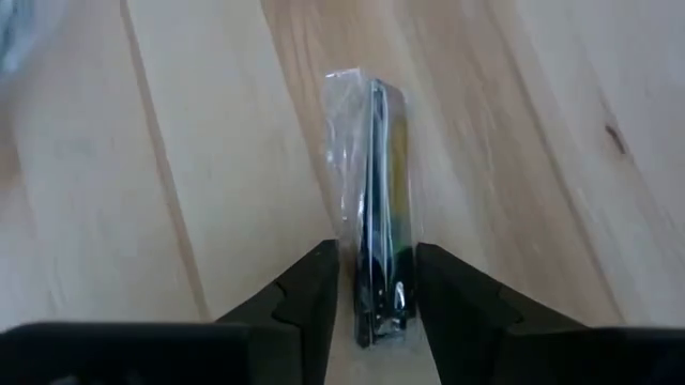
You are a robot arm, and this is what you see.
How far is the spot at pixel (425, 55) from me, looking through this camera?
98 millimetres
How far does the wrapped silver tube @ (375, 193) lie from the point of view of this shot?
94 millimetres
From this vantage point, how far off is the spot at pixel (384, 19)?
98 millimetres
